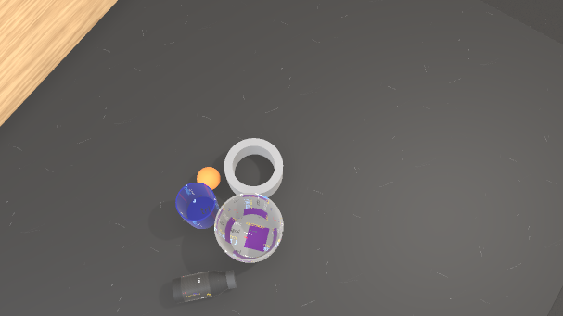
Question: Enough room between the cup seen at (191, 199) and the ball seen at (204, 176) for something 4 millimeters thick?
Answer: Yes

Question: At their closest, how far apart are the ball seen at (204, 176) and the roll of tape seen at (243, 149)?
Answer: 11 millimeters

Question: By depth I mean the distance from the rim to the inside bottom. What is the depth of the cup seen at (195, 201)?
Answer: 83 millimeters

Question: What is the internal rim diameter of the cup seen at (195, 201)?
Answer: 62 millimeters

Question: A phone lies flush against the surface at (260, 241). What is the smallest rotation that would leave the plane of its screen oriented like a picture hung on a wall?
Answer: 90 deg

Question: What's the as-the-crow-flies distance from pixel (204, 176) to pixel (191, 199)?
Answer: 54 millimeters

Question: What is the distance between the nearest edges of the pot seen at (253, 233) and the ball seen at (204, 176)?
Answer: 58 millimeters

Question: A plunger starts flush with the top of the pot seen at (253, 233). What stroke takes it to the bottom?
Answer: 95 millimeters

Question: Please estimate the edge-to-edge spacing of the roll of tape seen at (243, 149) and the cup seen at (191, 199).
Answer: 34 millimeters

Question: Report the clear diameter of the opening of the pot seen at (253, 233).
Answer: 105 millimeters

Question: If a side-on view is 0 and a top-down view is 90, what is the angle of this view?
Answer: 72 deg

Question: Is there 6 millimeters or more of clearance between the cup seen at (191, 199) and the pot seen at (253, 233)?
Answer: Yes

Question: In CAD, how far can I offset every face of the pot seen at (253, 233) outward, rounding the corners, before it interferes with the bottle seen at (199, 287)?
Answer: 20 millimeters

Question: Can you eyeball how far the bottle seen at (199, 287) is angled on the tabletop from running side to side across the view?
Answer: 12 deg

